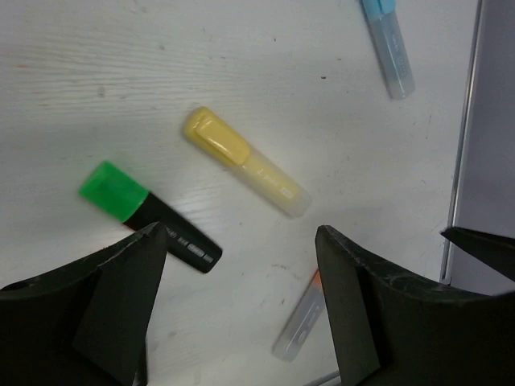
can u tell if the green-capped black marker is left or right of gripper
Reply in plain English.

To center on the green-capped black marker, the arm must translate left.

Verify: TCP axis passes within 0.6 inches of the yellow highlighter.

No

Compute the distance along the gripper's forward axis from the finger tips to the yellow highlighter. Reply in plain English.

Along the gripper's pointing direction, the yellow highlighter lies ahead of the fingertips by 3.1 inches.

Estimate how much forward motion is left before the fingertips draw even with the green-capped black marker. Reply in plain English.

Moving straight along its axis, the tool tip reaches the level of the green-capped black marker after 1.4 inches.

